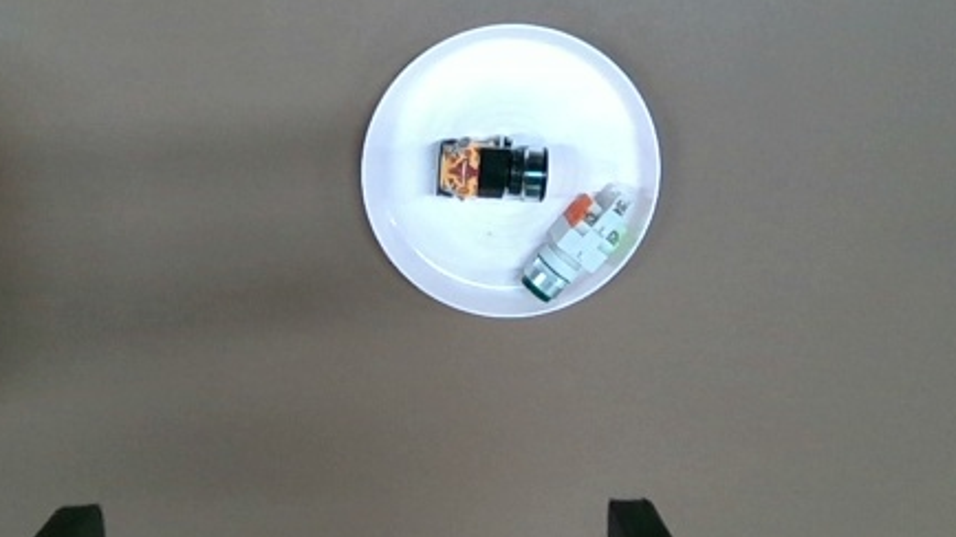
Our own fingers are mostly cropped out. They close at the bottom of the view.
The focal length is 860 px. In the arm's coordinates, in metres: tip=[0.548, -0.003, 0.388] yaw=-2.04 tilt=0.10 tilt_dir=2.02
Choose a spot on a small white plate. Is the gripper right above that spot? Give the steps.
Small white plate: at (474, 82)
Going straight down, the gripper lands at: (426, 182)
Error right in the picture ≈ 0.031 m
Error up in the picture ≈ 0.063 m
Picture right, in the arm's axes = (cos(yaw), sin(yaw)) = (cos(-2.04), sin(-2.04)) = (-0.452, -0.892)
Picture up, in the arm's axes = (-sin(yaw), cos(yaw)) = (0.892, -0.452)
Move = error right · picture right + error up · picture up = 0.031 · (-0.452, -0.892) + 0.063 · (0.892, -0.452) = (0.042, -0.056) m
Goal = tip + move = (0.548, -0.003) + (0.042, -0.056) = (0.590, -0.059) m
Length of the move = √(0.042² + (-0.056)²) = 0.070 m
Lined up (within 0.02 m)? 0.070 ≥ 0.02, so no
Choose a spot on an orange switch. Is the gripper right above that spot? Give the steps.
Orange switch: at (492, 172)
Going straight down, the gripper lands at: (426, 182)
Error right in the picture ≈ 0.041 m
Error up in the picture ≈ 0.011 m
Picture right, in the arm's axes = (cos(yaw), sin(yaw)) = (cos(-2.04), sin(-2.04)) = (-0.452, -0.892)
Picture up, in the arm's axes = (-sin(yaw), cos(yaw)) = (0.892, -0.452)
Move = error right · picture right + error up · picture up = 0.041 · (-0.452, -0.892) + 0.011 · (0.892, -0.452) = (-0.009, -0.042) m
Goal = tip + move = (0.548, -0.003) + (-0.009, -0.042) = (0.539, -0.045) m
Length of the move = √((-0.009)² + (-0.042)²) = 0.043 m
Lined up (within 0.02 m)? 0.043 ≥ 0.02, so no
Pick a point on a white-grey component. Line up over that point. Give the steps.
White-grey component: at (582, 243)
Going straight down, the gripper lands at: (426, 182)
Error right in the picture ≈ 0.095 m
Error up in the picture ≈ -0.033 m
Picture right, in the arm's axes = (cos(yaw), sin(yaw)) = (cos(-2.04), sin(-2.04)) = (-0.452, -0.892)
Picture up, in the arm's axes = (-sin(yaw), cos(yaw)) = (0.892, -0.452)
Move = error right · picture right + error up · picture up = 0.095 · (-0.452, -0.892) + (-0.033) · (0.892, -0.452) = (-0.072, -0.070) m
Goal = tip + move = (0.548, -0.003) + (-0.072, -0.070) = (0.476, -0.073) m
Length of the move = √((-0.072)² + (-0.070)²) = 0.100 m
Already lined up (within 0.02 m)? 0.100 ≥ 0.02, so no
